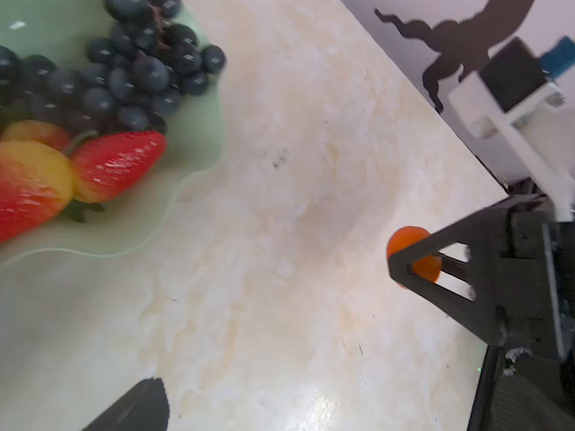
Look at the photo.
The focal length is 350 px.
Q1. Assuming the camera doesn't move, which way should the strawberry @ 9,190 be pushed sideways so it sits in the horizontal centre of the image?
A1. right

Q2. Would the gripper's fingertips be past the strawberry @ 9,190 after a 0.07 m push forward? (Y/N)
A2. N

